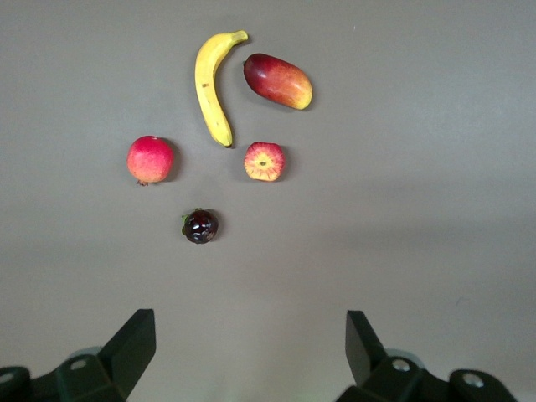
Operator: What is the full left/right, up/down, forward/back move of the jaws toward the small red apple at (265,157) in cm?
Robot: 0.1 centimetres to the right; 10.7 centimetres up; 36.6 centimetres forward
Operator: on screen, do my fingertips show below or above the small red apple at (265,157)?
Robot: below
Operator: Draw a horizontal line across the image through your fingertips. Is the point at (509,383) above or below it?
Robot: below
